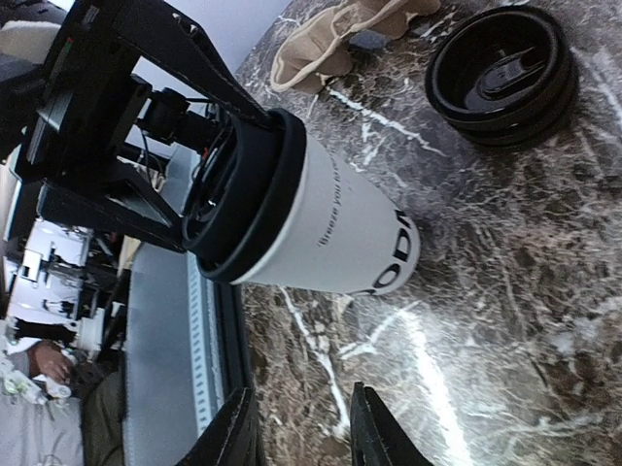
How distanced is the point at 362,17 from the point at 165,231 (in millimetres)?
265

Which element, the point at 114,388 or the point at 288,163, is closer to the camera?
the point at 288,163

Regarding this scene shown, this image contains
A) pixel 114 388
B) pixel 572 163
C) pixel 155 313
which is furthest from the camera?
pixel 114 388

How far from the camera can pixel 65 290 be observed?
9.398ft

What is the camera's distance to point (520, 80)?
5.47 inches

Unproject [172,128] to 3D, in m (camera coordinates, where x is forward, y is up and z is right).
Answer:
(0.500, 0.172, -0.212)

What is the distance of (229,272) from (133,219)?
0.181 feet

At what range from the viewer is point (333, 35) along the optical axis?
12.69 inches

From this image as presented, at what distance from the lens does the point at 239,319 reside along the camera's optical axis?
336 millimetres

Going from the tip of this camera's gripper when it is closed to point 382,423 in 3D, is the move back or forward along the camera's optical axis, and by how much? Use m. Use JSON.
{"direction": "back", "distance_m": 0.024}

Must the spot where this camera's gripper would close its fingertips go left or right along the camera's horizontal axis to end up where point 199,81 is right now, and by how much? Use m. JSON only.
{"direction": "left", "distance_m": 0.040}

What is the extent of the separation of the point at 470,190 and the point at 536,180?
42 millimetres

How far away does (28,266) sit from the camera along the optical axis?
2.63 metres

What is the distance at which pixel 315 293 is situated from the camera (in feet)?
0.86

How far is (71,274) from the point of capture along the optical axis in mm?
2877

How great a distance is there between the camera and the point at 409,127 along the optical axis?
0.770 feet

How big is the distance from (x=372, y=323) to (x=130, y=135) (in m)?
0.77

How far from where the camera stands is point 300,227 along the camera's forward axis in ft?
0.42

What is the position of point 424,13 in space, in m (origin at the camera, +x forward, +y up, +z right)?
(0.241, 0.199, 0.111)

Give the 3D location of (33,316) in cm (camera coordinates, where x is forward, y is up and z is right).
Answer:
(263.7, -87.6, -281.9)

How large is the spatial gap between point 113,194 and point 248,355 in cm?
21.0

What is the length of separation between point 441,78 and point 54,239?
388.0cm

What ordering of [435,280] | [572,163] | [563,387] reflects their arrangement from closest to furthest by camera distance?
[563,387], [572,163], [435,280]

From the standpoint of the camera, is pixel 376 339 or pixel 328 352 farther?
pixel 328 352

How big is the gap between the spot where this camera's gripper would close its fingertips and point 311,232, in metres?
0.07

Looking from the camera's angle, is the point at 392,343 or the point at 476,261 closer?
the point at 476,261

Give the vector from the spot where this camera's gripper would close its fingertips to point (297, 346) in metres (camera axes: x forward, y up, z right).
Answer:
(0.164, -0.039, -0.003)
